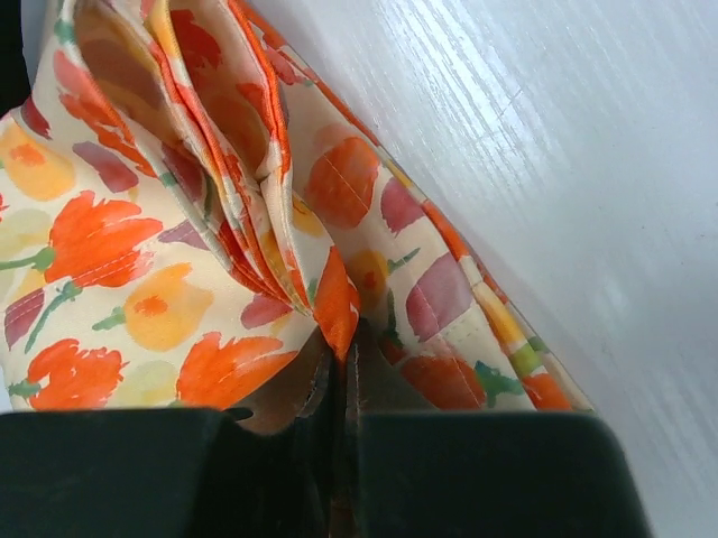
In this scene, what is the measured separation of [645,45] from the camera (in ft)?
0.35

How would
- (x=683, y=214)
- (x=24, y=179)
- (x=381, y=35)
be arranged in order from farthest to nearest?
(x=24, y=179) → (x=381, y=35) → (x=683, y=214)

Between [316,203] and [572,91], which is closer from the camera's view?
[572,91]

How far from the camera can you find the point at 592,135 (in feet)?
0.37

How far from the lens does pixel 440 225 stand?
126 millimetres

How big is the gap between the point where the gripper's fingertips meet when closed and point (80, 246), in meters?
0.10

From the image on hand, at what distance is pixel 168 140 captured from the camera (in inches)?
5.24

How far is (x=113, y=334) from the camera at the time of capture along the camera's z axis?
148mm

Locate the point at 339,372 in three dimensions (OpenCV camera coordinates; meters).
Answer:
(-0.005, 0.023, 0.100)

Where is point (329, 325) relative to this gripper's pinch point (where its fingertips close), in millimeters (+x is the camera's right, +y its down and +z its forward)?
(-3, -5, -31)

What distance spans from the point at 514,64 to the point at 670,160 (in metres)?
0.05

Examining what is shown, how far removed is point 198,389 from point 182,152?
0.245 ft

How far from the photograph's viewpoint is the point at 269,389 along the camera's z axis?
88 mm

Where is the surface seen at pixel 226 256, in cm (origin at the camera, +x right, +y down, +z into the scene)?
(-4.1, -0.5, 13.5)

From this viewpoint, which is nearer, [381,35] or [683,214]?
[683,214]

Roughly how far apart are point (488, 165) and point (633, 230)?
0.134ft

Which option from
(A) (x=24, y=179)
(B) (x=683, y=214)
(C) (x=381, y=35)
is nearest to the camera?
(B) (x=683, y=214)

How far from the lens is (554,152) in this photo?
11.7cm

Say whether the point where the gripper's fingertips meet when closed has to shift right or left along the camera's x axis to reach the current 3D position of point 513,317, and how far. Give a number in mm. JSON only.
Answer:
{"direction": "right", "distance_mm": 48}

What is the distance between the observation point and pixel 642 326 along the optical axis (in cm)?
11.6

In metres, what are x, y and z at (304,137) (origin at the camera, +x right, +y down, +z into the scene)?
(-0.017, -0.041, 0.133)

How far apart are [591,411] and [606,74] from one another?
8.9cm

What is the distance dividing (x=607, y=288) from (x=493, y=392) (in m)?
0.04

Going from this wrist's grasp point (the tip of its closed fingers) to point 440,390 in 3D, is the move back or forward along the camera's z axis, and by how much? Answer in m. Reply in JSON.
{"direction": "back", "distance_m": 0.026}

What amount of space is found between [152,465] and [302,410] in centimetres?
4.6

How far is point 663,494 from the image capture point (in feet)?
0.39
